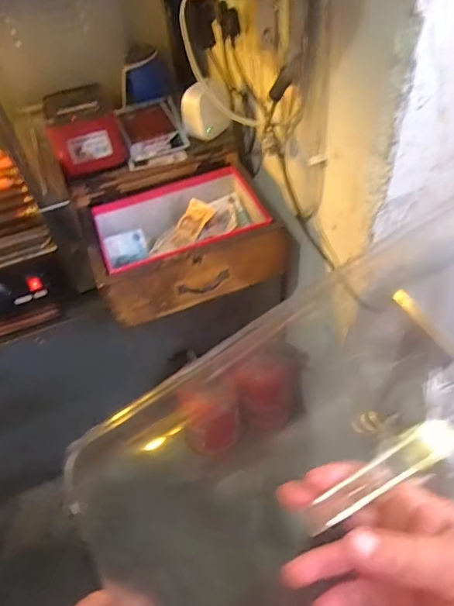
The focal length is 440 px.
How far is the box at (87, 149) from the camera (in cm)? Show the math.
Endpoints: (52, 150), (122, 132)
Physical span ≈ 13.1 cm
Apparent span = √((122 − 52)² + (150 − 132)²) = 72 px
Distance from the camera = focal length × physical span ÷ apparent span = 440 × 13.1 ÷ 72 = 80.1 cm
